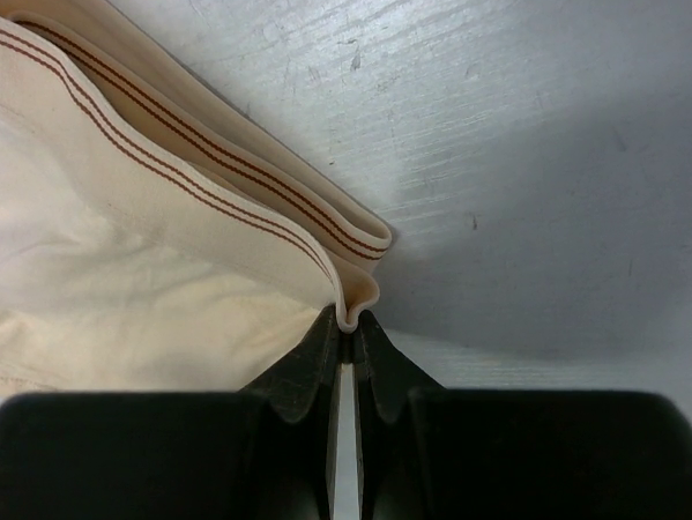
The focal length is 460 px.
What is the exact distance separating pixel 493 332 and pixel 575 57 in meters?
0.075

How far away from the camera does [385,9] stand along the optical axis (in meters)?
0.102

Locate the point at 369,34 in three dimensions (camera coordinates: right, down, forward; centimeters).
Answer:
(0.5, -5.3, 10.6)

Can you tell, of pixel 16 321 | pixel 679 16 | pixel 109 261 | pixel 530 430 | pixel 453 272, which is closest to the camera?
pixel 530 430

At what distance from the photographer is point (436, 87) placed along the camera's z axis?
0.106 metres

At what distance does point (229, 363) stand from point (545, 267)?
117mm

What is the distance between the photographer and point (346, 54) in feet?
0.360

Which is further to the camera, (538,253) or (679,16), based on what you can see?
(538,253)

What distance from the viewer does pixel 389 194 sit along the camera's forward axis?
0.406ft

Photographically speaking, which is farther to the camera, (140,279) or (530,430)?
(140,279)

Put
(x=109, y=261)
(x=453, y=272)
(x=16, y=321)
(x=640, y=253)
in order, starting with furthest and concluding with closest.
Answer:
(x=16, y=321) → (x=109, y=261) → (x=453, y=272) → (x=640, y=253)

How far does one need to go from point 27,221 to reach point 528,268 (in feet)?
0.545

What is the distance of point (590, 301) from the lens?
0.118 metres

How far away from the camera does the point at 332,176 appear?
0.417 ft

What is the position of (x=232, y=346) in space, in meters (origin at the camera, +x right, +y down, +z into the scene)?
(-0.042, 0.032, 0.168)

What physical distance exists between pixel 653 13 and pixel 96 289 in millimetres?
184

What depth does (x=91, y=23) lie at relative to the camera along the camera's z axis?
0.124 meters

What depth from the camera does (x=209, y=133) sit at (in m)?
0.128

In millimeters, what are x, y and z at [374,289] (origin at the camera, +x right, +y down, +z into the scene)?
(9, 9, 136)

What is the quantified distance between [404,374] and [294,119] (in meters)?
0.074

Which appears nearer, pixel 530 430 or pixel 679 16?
pixel 530 430

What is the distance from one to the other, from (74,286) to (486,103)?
0.519 ft

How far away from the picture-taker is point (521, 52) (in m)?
0.096
